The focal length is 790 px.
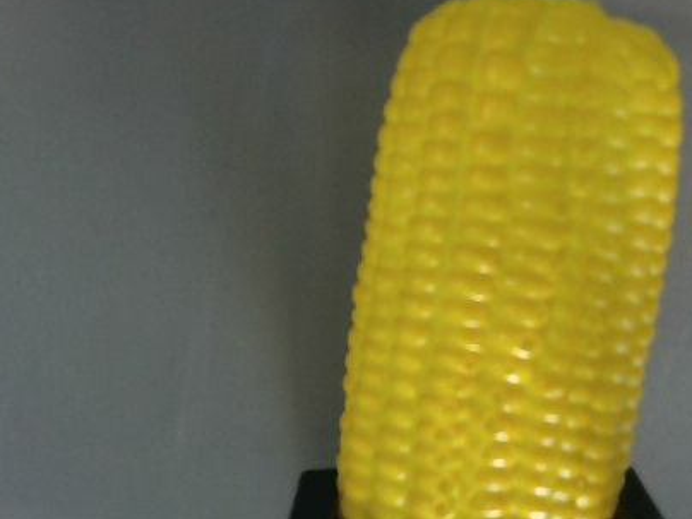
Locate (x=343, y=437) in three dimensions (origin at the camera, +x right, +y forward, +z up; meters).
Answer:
(0.000, 0.133, -0.029)

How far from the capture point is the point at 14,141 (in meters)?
0.163

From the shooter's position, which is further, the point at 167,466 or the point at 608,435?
the point at 167,466

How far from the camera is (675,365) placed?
0.533 feet

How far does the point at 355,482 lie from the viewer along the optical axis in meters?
0.129

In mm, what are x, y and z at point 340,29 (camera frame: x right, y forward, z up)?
(-1, 160, 47)

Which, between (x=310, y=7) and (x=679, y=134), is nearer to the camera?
(x=679, y=134)

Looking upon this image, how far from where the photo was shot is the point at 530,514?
0.120 m

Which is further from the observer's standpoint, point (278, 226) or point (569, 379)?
point (278, 226)

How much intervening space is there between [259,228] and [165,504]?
0.059 meters

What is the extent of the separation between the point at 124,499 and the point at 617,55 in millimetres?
127

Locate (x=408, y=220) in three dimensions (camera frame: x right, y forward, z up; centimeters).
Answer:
(1.0, 12.4, 0.6)

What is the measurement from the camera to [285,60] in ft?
0.527

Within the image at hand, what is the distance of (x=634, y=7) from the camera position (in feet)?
0.520

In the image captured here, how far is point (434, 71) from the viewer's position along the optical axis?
4.82 inches

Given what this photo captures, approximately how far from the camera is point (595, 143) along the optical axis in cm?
11.4

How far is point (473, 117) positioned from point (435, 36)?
1.7 cm

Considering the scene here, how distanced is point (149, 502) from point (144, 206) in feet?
0.198

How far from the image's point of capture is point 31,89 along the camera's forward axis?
0.162 meters

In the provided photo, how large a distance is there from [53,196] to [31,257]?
0.52 inches
